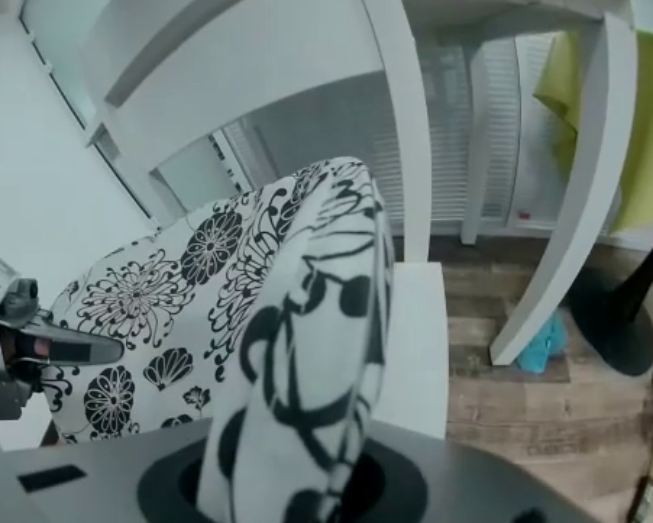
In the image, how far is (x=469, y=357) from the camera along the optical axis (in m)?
0.555

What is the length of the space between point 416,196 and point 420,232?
0.131 ft

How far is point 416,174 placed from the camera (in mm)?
193

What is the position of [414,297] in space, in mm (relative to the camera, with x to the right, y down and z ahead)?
(89, 34, 216)

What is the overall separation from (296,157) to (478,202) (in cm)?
71.5

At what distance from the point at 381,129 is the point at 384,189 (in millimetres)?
229

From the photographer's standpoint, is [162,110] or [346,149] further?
[346,149]

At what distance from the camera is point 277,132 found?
0.798 metres

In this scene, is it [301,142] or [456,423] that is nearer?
[456,423]

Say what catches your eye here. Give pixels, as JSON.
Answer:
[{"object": "flat white chair seat", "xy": [417, 342]}]

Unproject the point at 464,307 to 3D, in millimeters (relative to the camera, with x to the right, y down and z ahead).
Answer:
(458, 137, 677)

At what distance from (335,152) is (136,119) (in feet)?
2.349

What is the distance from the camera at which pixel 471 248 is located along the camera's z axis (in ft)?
2.833

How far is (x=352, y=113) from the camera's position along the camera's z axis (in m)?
0.716

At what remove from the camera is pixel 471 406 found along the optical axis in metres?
0.456

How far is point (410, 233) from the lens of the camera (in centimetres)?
23.1

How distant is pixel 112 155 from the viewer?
0.296 m

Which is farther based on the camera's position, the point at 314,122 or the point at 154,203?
the point at 314,122
